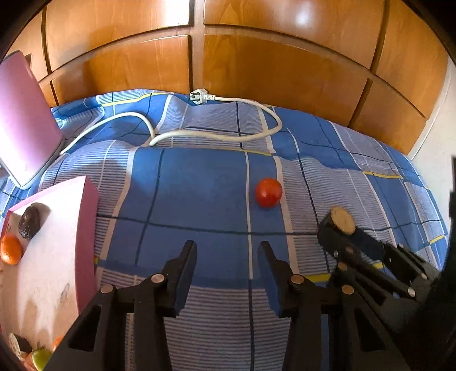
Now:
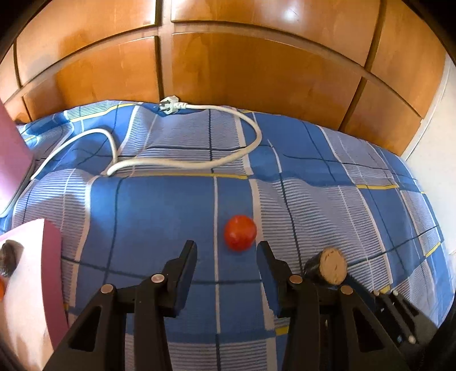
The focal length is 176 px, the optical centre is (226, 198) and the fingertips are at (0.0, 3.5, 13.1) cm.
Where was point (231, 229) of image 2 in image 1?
[261, 189]
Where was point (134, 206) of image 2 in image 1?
[175, 170]
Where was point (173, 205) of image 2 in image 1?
[210, 172]
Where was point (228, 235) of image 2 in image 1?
[259, 194]
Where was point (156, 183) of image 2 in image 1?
[194, 153]
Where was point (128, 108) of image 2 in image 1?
[162, 96]
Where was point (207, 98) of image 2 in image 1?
[233, 92]
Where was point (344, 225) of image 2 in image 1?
[353, 199]
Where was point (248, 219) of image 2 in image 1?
[276, 181]
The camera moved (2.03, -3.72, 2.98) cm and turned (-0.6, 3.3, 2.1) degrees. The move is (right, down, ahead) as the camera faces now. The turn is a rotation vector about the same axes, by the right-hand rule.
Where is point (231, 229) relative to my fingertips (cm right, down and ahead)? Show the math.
Same point in image 1: (261, 189)
Lens distortion: small
Without the rotation = (261, 189) rotated by (0.6, -3.3, -2.1) degrees = (250, 186)
Disparity in y = 186 - 229 = -43 px
Pixels from centre = 186 - 198 = -12 px
Depth = (focal length * move down - pixels from centre * move ahead) / disparity = (176 * (-3.72) - (-12) * 2.98) / (-43) = (-654.72 - (-35.76)) / (-43) = -618.96 / (-43) = 14.4 cm
Right of the camera = (x - centre x) * depth / focal length = (231 - 226) * 14.4 / 176 = 0.4 cm
Down from the camera = (y - centre y) * depth / focal length = (229 - 198) * 14.4 / 176 = 2.5 cm
Offset = (right, down, depth) - fingertips = (0.4, 2.5, 14.4) - (0.0, 3.5, 13.1) = (0.4, -1.0, 1.3) cm
Between the fingers? no
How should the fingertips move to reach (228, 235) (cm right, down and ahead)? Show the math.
Same point in image 1: (259, 194)
Lens distortion: small
Without the rotation = (259, 194) rotated by (0.6, -3.3, -2.1) degrees = (248, 191)
Disparity in y = 191 - 235 = -44 px
Pixels from centre = 191 - 198 = -7 px
Depth = (focal length * move down - pixels from centre * move ahead) / disparity = (176 * (-3.72) - (-7) * 2.98) / (-44) = (-654.72 - (-20.86)) / (-44) = -633.86 / (-44) = 14.4 cm
Right of the camera = (x - centre x) * depth / focal length = (228 - 226) * 14.4 / 176 = 0.2 cm
Down from the camera = (y - centre y) * depth / focal length = (235 - 198) * 14.4 / 176 = 3.0 cm
Offset = (right, down, depth) - fingertips = (0.2, 3.0, 14.4) - (0.0, 3.5, 13.1) = (0.2, -0.5, 1.3) cm
Between the fingers? maybe
